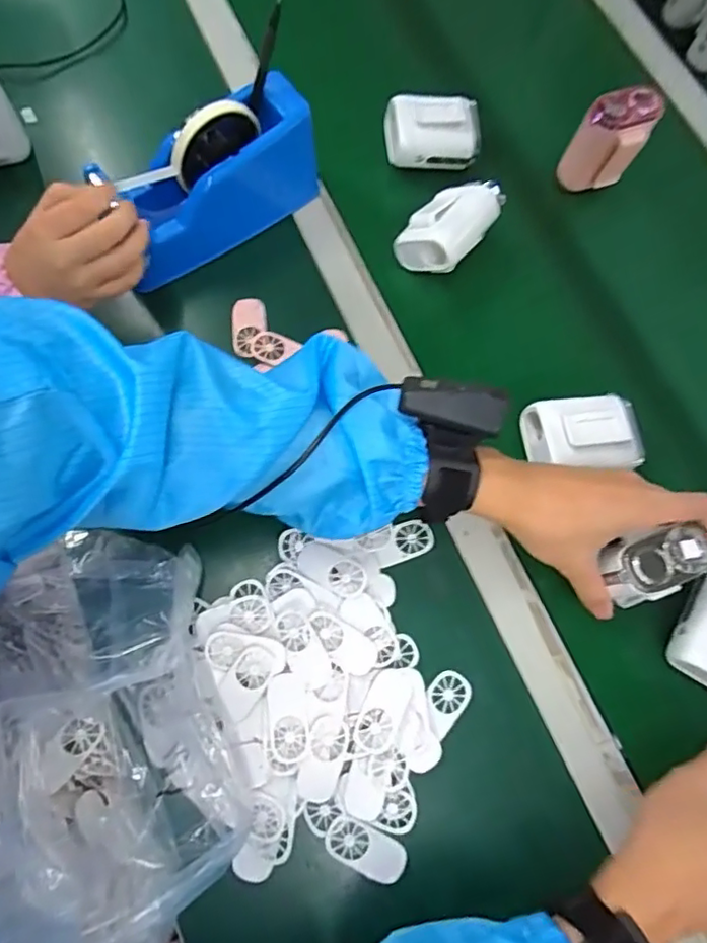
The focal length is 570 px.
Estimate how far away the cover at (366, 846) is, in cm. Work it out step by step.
Edge pixels: (326, 831), (404, 870)
Actual span ≈ 6.1 cm
Span in pixels = sqrt((404 - 326)^2 + (870 - 831)^2) = 87 px
Distance from the camera = focal length * actual span / span in pixels = 570 * 6.1 / 87 = 40.0 cm
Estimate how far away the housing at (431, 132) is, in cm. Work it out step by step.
Edge pixels: (384, 132), (480, 132)
Actual span ≈ 9.4 cm
Span in pixels = 480 - 384 = 96 px
Distance from the camera = focal length * actual span / span in pixels = 570 * 9.4 / 96 = 55.8 cm
